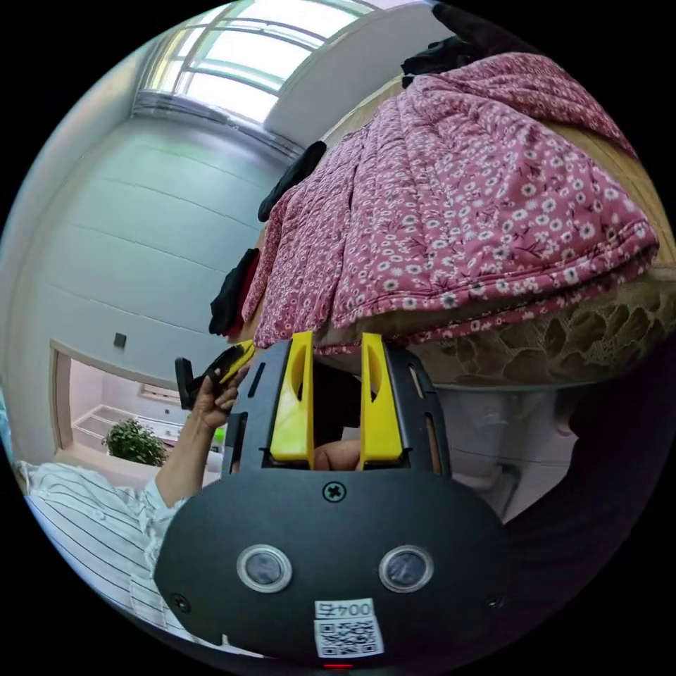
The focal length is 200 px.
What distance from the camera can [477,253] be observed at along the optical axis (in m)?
0.120

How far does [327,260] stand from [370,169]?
17.2cm

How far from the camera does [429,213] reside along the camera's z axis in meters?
0.152

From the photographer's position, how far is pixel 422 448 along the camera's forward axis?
0.201 feet

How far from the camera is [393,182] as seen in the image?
189mm

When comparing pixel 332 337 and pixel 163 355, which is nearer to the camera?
pixel 332 337

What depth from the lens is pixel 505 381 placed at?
190 mm

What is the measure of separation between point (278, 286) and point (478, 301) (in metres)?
0.384

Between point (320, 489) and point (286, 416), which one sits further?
point (286, 416)

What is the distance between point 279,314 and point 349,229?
199mm

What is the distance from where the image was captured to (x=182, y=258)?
56.82 inches

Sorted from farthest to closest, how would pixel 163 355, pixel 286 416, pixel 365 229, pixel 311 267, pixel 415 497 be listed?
pixel 163 355
pixel 311 267
pixel 365 229
pixel 286 416
pixel 415 497

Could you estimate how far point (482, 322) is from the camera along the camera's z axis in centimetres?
12.7

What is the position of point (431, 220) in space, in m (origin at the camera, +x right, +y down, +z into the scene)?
(0.085, -0.116, 0.152)

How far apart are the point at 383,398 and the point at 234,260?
2228 mm

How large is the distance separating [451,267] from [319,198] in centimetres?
38.8

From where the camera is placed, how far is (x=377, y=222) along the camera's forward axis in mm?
198

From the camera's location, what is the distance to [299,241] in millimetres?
393

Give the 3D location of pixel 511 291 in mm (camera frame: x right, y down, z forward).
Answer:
(116, -37, 102)

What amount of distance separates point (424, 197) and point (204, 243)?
7.219 ft

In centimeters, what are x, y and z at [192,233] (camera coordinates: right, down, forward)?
(-147.6, -111.7, 145.7)

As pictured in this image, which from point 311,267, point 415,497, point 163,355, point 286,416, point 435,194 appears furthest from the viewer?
point 163,355

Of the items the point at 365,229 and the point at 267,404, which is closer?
the point at 267,404
